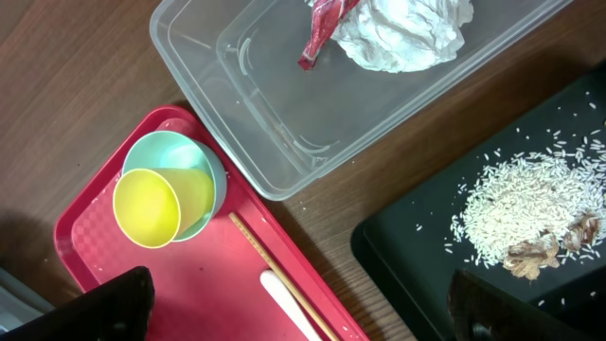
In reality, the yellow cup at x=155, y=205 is 91 mm wide.
